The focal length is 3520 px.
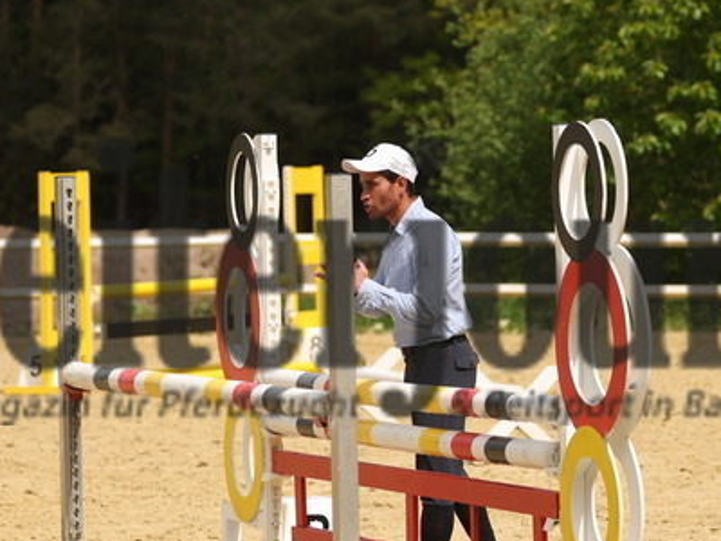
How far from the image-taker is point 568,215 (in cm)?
1064

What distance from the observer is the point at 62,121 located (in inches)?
2869

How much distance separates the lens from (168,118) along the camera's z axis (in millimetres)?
76630

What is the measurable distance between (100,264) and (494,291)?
19.9 ft

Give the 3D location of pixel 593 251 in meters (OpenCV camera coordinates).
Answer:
(0.68, -0.06, 10.28)

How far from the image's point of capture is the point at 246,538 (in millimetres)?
17205

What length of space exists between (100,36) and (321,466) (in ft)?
216

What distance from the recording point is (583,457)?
10.4 metres

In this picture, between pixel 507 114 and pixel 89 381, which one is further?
pixel 507 114

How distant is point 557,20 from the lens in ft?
154

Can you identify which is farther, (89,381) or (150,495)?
(150,495)

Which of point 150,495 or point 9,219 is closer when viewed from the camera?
point 150,495

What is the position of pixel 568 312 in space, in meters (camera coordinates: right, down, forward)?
(0.62, 0.13, 10.54)

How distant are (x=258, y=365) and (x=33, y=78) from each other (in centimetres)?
6319

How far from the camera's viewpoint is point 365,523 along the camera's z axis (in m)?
17.3

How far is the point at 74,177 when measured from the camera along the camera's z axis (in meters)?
14.6

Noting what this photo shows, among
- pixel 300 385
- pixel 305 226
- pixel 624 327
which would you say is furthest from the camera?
pixel 305 226

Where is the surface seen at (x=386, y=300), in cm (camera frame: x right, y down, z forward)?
(9, 10, 1227)

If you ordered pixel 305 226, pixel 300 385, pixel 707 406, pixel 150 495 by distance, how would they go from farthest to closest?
pixel 305 226 → pixel 707 406 → pixel 150 495 → pixel 300 385

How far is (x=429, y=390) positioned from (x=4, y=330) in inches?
1092

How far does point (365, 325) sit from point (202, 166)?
3796 cm

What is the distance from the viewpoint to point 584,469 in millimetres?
10400

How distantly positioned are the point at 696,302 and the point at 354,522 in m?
28.7
